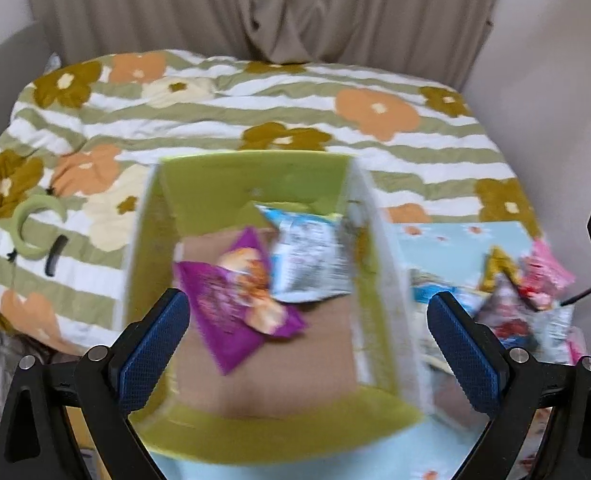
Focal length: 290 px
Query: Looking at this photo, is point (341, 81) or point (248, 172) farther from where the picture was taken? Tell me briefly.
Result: Point (341, 81), it's more distant.
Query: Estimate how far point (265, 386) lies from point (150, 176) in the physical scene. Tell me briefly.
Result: 26.5 cm or so.
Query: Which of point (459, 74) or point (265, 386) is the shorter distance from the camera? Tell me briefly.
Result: It's point (265, 386).
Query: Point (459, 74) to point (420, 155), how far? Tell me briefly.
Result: I get 75.3 cm.
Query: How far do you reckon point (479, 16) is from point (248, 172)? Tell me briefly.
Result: Somewhere around 136.6 cm.
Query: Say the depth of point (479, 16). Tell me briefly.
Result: Roughly 82.8 cm from the viewpoint.
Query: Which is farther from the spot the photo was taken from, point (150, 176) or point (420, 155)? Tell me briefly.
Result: Point (420, 155), it's more distant.
